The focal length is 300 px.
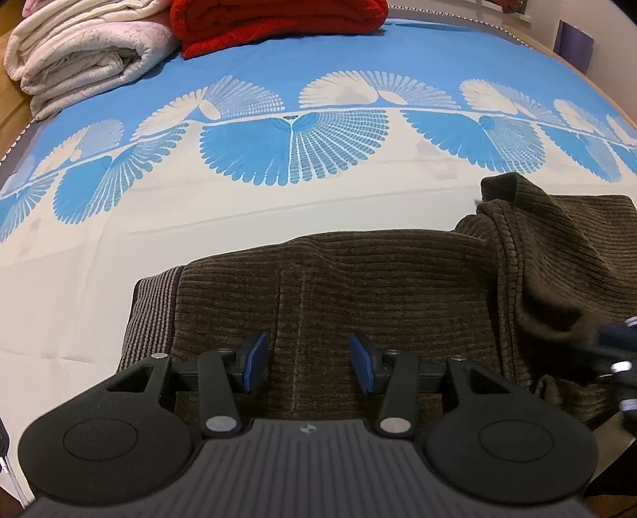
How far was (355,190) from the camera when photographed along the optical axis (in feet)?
1.032

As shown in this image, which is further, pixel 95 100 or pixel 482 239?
pixel 95 100

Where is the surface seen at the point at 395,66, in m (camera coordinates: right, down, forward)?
(0.170, -0.419, 0.496)

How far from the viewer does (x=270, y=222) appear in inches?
11.67

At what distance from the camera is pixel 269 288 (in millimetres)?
210

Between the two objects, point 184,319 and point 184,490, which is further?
point 184,319

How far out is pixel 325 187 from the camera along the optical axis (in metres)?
0.319

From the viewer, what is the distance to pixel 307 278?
0.705ft

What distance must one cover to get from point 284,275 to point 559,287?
0.745 feet

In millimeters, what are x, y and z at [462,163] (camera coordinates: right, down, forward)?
(195, -136, 334)

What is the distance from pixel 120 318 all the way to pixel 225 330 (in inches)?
5.63

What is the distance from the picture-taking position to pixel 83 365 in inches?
8.70

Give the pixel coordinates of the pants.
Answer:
(378, 287)

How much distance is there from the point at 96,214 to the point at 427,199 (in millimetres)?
425

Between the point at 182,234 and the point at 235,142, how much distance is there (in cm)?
15.9

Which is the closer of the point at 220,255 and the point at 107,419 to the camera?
the point at 107,419

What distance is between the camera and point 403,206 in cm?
30.0

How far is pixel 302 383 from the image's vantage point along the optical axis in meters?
0.193
